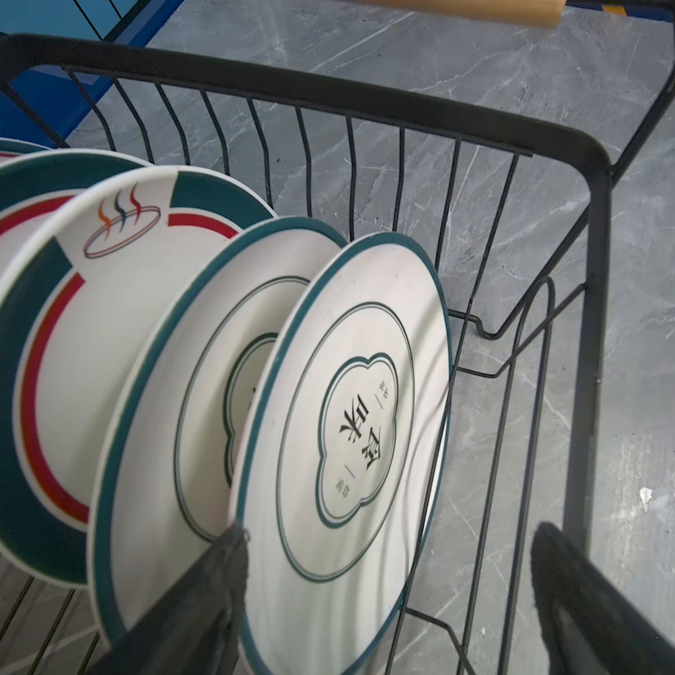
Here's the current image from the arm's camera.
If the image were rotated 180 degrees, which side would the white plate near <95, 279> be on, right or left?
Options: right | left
right
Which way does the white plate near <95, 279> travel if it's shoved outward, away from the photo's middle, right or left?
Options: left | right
left
